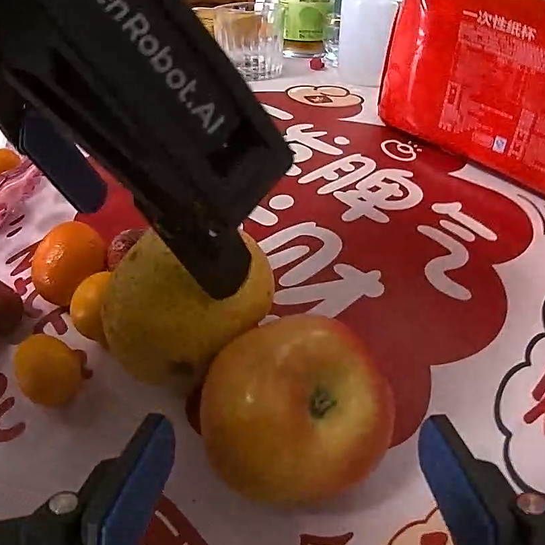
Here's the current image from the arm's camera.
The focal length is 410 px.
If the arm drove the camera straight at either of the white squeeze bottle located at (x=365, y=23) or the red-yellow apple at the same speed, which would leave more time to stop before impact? The white squeeze bottle.
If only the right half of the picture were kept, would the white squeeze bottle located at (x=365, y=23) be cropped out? No.
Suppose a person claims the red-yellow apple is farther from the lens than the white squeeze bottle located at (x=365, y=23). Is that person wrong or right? Wrong.
